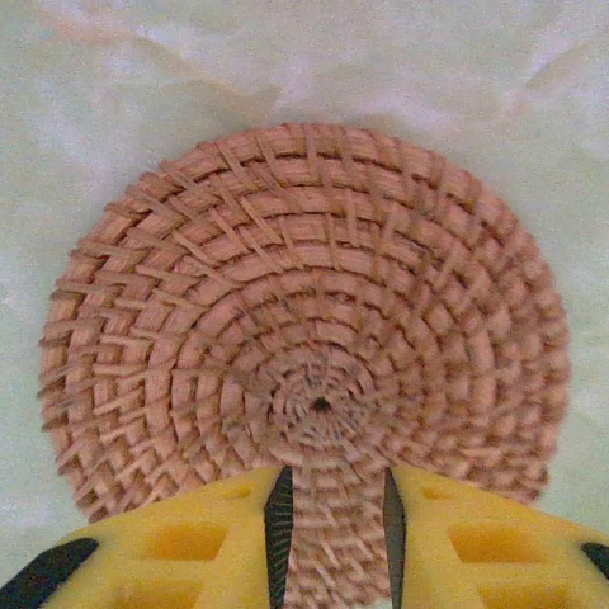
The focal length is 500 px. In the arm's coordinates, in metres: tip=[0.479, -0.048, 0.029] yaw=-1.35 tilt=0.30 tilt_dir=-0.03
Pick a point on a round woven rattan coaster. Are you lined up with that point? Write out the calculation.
Round woven rattan coaster: pixel (306, 317)
Where the gripper would land: (334, 438)
Error right in the image ≈ -0.005 m
Error up in the image ≈ 0.026 m
Image right, in the arm's axes = (cos(yaw), sin(yaw)) = (cos(-1.35), sin(-1.35)) = (0.219, -0.976)
Image up, in the arm's axes = (-sin(yaw), cos(yaw)) = (0.976, 0.219)
Move = error right · image right + error up · image up = -0.005 · (0.219, -0.976) + 0.026 · (0.976, 0.219) = (0.024, 0.011) m
Target = tip + move = (0.479, -0.048) + (0.024, 0.011) = (0.503, -0.037) m
Distance to move = √(0.024² + 0.011²) = 0.026 m
Lined up (within 0.02 m)? 0.026 ≥ 0.02, so no
